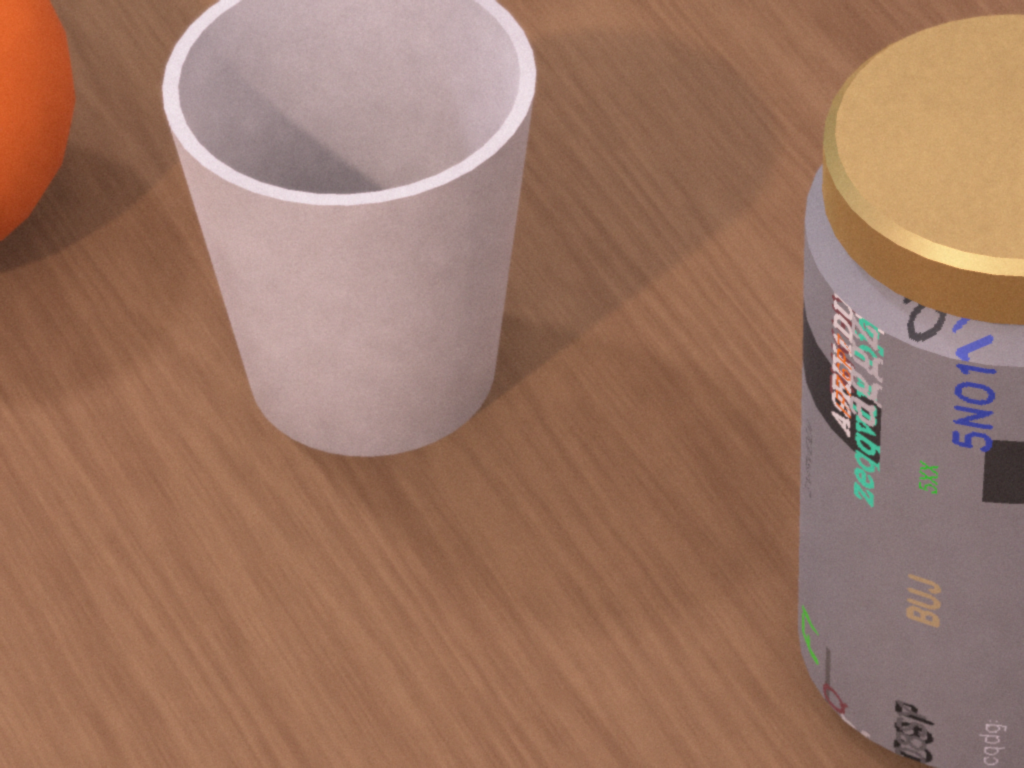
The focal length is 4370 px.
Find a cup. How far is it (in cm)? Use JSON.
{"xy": [360, 272], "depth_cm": 82.8}
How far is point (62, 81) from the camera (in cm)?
89.4
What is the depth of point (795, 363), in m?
0.889
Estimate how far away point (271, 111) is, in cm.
87.3
